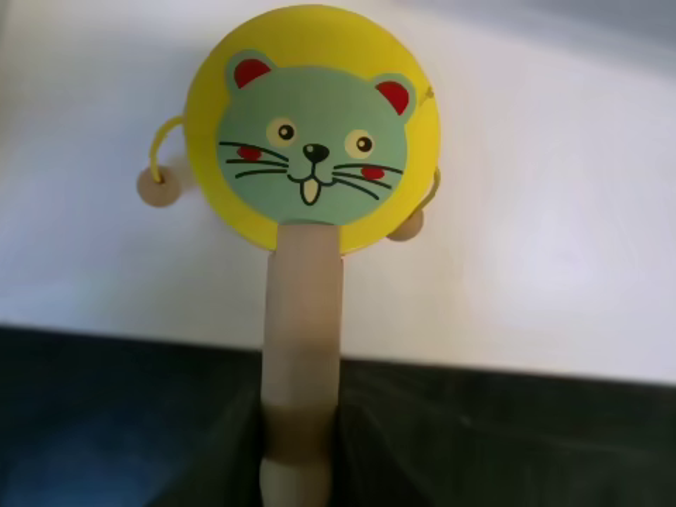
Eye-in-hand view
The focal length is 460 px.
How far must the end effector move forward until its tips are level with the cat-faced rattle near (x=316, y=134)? Roughly 1.9 centimeters ahead of the tips.
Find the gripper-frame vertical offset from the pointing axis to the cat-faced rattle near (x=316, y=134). Shift 5.2 centimeters up.
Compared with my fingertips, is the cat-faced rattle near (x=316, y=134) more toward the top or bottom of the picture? The cat-faced rattle near (x=316, y=134) is closer to the top edge than the fingertips.
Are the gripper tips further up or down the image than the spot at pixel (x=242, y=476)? The gripper tips are further up in the image.
